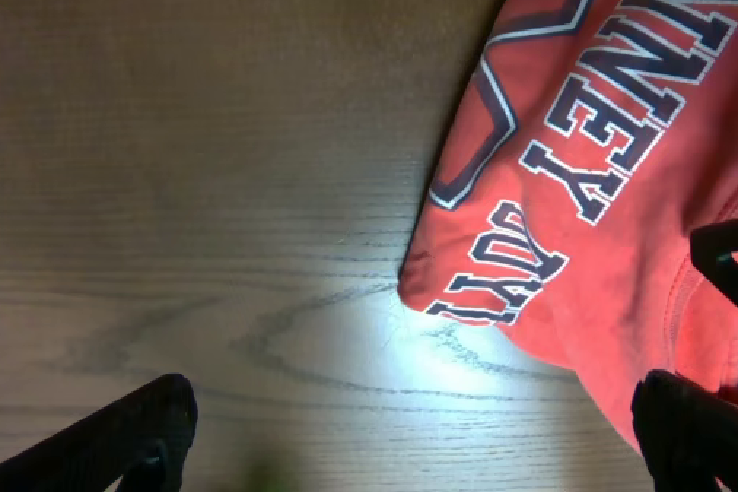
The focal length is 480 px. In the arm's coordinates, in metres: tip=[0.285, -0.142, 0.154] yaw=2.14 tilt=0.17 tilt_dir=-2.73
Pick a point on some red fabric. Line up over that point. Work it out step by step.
Red fabric: at (622, 316)
Where the gripper would land: (406, 204)
Gap right in the picture ~ 0.101 m
Gap up in the picture ~ -0.041 m
Picture right, in the arm's axes = (cos(yaw), sin(yaw)) = (cos(2.14), sin(2.14)) = (-0.539, 0.842)
Picture up, in the arm's axes = (-sin(yaw), cos(yaw)) = (-0.842, -0.539)
Move = gap right * picture right + gap up * picture up = 0.101 * (-0.539, 0.842) + (-0.041) * (-0.842, -0.539) = (-0.020, 0.107) m
Goal = tip + move = (0.285, -0.142) + (-0.020, 0.107) = (0.265, -0.035) m
Length of the move = sqrt((-0.020)**2 + 0.107**2) = 0.109 m
Lined up to begin with (within 0.02 m)? 0.109 >= 0.02, so no
